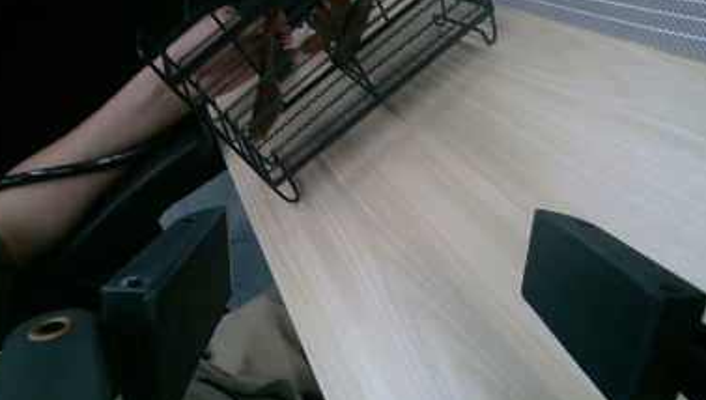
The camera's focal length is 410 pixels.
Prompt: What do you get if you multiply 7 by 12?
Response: Multiplying 7 by 12 gives 84.

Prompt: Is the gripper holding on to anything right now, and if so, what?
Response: Nothing, its jaws are empty.

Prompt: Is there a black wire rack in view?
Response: Yes, there is.

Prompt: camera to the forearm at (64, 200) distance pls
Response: About 37.0 cm

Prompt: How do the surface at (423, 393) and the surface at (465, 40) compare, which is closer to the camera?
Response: The surface at (423, 393)

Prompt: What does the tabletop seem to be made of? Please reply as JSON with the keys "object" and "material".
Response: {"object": "tabletop", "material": "wood or wood-look laminate"}

